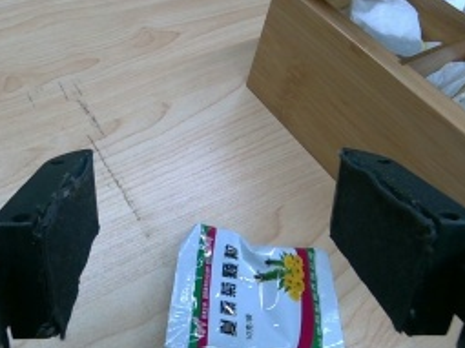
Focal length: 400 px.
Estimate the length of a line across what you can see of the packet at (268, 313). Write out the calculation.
Physical span ≈ 7.9 cm
Edges: (172, 294), (340, 328)
Span in pixels = √((340 − 172)² + (328 − 294)²) = 171 px
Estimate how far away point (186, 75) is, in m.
0.270
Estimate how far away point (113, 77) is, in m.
0.260
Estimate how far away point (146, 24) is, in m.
0.297
